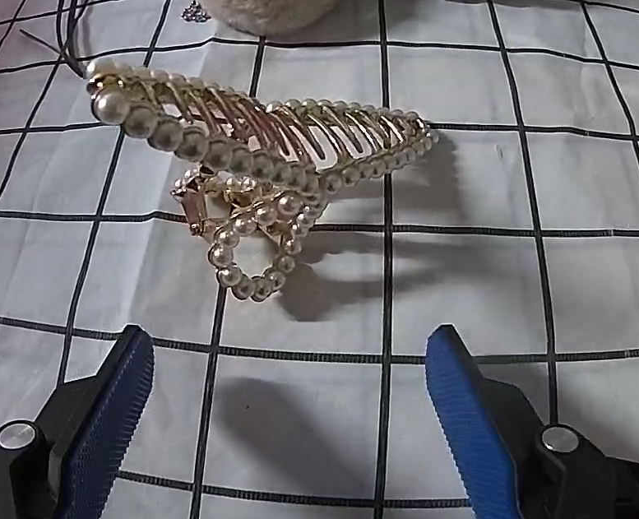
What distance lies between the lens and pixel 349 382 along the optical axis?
0.436 feet

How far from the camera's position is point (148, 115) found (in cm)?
8.0

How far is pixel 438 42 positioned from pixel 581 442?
154mm

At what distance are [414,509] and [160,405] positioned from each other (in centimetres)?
7.3

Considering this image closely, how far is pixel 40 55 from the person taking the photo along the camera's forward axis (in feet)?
0.633

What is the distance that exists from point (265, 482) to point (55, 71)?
18.3 centimetres

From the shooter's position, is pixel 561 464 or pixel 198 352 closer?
pixel 561 464

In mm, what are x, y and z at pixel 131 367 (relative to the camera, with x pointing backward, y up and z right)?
(-102, -24, -40)

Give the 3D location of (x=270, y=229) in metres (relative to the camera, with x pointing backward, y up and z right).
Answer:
(-0.135, 0.008, -0.013)

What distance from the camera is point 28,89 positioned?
18.5cm

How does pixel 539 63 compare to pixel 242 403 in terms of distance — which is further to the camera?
pixel 539 63

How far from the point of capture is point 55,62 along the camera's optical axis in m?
0.190

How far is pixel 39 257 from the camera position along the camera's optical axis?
0.151 m

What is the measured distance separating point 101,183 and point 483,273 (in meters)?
0.127

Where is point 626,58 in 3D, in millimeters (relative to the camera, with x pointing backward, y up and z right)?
(-173, 81, 131)

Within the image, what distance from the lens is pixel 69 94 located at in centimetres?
18.1

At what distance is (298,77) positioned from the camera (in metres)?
0.175

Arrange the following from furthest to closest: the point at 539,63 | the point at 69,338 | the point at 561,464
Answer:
the point at 539,63
the point at 69,338
the point at 561,464

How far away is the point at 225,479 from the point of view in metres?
0.123

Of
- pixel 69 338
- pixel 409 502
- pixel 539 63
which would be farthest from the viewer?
pixel 539 63

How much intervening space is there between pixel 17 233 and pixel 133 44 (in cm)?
9.3

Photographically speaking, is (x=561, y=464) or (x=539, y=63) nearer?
(x=561, y=464)

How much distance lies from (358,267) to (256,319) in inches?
1.28
